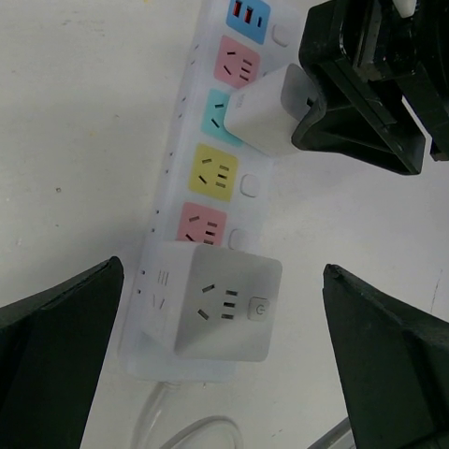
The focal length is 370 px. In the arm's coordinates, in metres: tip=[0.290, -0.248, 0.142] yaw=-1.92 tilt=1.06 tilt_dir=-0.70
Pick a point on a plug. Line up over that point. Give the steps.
Plug: at (261, 114)
Going straight down, the gripper lands at: (170, 265)
Error right in the image ~ 0.051 m
Error up in the image ~ 0.091 m
Image right, in the arm's axes = (cos(yaw), sin(yaw)) = (cos(-1.92), sin(-1.92)) = (-0.342, -0.940)
Image up, in the arm's axes = (-sin(yaw), cos(yaw)) = (0.940, -0.342)
Move = error right * image right + error up * image up = 0.051 * (-0.342, -0.940) + 0.091 * (0.940, -0.342) = (0.068, -0.079) m
Target = tip + move = (0.290, -0.248) + (0.068, -0.079) = (0.358, -0.327) m
Length of the move = sqrt(0.068**2 + (-0.079)**2) = 0.104 m
Already lined up (within 0.02 m)? 0.104 >= 0.02, so no
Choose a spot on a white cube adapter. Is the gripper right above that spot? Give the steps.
White cube adapter: at (220, 303)
Going straight down, the gripper lands at: (170, 265)
Error right in the image ~ 0.023 m
Error up in the image ~ -0.020 m
Image right, in the arm's axes = (cos(yaw), sin(yaw)) = (cos(-1.92), sin(-1.92)) = (-0.342, -0.940)
Image up, in the arm's axes = (-sin(yaw), cos(yaw)) = (0.940, -0.342)
Move = error right * image right + error up * image up = 0.023 * (-0.342, -0.940) + (-0.020) * (0.940, -0.342) = (-0.027, -0.015) m
Target = tip + move = (0.290, -0.248) + (-0.027, -0.015) = (0.263, -0.263) m
Length of the move = sqrt((-0.027)**2 + (-0.015)**2) = 0.031 m
Lined up (within 0.02 m)? 0.031 >= 0.02, so no
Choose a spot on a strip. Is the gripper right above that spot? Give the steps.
Strip: at (220, 174)
Going straight down, the gripper lands at: (170, 265)
Error right in the image ~ 0.050 m
Error up in the image ~ 0.063 m
Image right, in the arm's axes = (cos(yaw), sin(yaw)) = (cos(-1.92), sin(-1.92)) = (-0.342, -0.940)
Image up, in the arm's axes = (-sin(yaw), cos(yaw)) = (0.940, -0.342)
Move = error right * image right + error up * image up = 0.050 * (-0.342, -0.940) + 0.063 * (0.940, -0.342) = (0.042, -0.069) m
Target = tip + move = (0.290, -0.248) + (0.042, -0.069) = (0.332, -0.317) m
Length of the move = sqrt(0.042**2 + (-0.069)**2) = 0.081 m
Lined up (within 0.02 m)? 0.081 >= 0.02, so no
